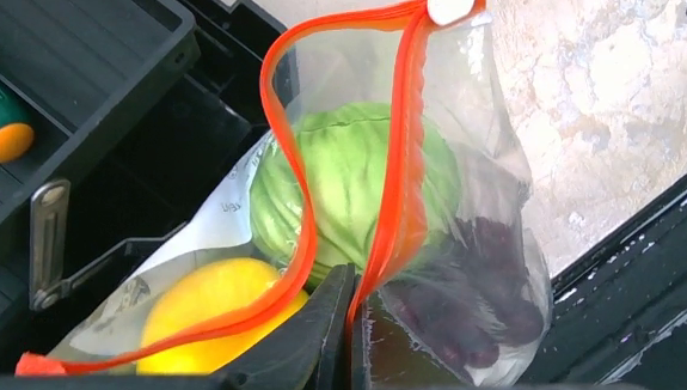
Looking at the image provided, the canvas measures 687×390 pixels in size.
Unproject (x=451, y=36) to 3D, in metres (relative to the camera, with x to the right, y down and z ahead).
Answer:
(0.034, -0.049, 0.159)

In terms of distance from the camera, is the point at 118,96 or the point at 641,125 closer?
the point at 118,96

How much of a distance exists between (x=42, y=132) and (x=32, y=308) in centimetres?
7.9

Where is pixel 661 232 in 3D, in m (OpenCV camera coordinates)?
(0.227, 0.027, 0.351)

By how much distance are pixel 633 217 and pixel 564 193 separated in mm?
52

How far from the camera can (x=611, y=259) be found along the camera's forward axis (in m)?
0.352

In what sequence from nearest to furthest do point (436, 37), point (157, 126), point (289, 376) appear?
point (289, 376) < point (436, 37) < point (157, 126)

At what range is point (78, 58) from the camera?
20.7 cm

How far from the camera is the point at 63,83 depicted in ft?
0.673

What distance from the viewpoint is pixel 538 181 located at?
0.364 meters

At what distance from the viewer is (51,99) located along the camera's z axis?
8.02 inches

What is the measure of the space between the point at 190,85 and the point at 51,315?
0.517 ft

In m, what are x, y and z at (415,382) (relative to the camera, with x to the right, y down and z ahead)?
(0.010, 0.027, 0.074)

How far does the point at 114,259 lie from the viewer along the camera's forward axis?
24.9 cm

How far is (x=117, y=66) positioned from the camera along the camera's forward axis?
8.12 inches

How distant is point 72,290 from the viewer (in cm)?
23.6

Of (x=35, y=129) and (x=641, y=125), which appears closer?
(x=35, y=129)

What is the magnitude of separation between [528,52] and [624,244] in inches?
6.17

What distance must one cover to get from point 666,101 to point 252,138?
0.302m

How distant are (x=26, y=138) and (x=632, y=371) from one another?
1.208ft

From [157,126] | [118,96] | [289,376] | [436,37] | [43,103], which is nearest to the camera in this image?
[289,376]

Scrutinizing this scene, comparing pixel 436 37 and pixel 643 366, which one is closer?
pixel 436 37

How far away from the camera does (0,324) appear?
21.5 centimetres
